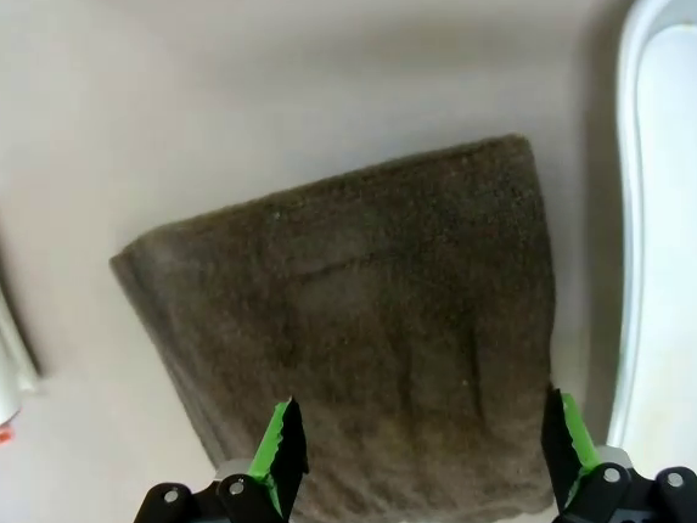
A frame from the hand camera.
Operator: Depth to the surface at (140, 294), please.
Robot: 0.168 m
Operator: please estimate depth for the surface at (409, 144)
Robot: 0.142 m
Operator: Find the distance between the surface at (331, 372) and the surface at (50, 367).
Robot: 0.170 m
Operator: In three-dimensional space, how far apart are the surface at (335, 321) and the surface at (140, 294)?
Robot: 0.082 m
Operator: Tell me whether the surface at (50, 367) is closer to the camera than the surface at (331, 372).
Robot: Nope
Operator: depth of the surface at (335, 321)
Robot: 0.157 m
Operator: does the camera sit more than 0.3 m from the surface at (633, 228)
Robot: Nope
Operator: Can you measure the surface at (409, 144) to the surface at (633, 228)?
Robot: 0.076 m
